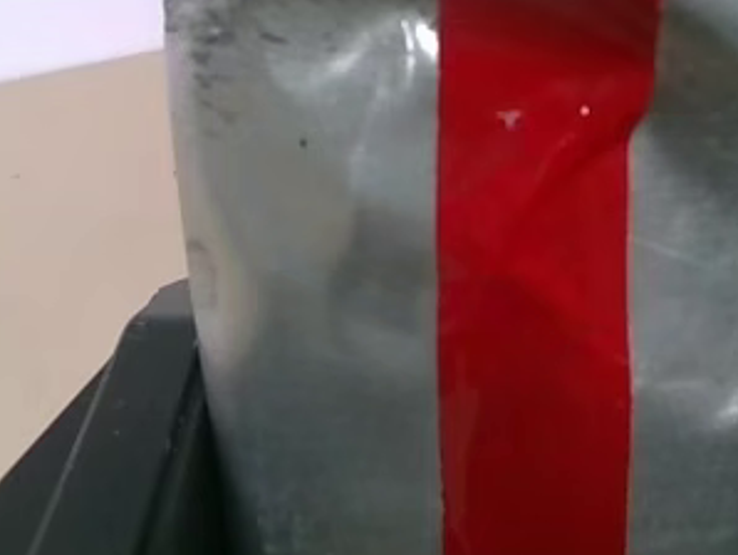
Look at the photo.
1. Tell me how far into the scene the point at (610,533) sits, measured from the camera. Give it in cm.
Its depth is about 6.2 cm.
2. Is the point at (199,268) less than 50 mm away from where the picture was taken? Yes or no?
No
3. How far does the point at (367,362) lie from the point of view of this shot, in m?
Its depth is about 0.060 m.
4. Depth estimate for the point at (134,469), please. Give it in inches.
Looks like 2.5 in.
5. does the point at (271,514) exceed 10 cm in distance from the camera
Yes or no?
No
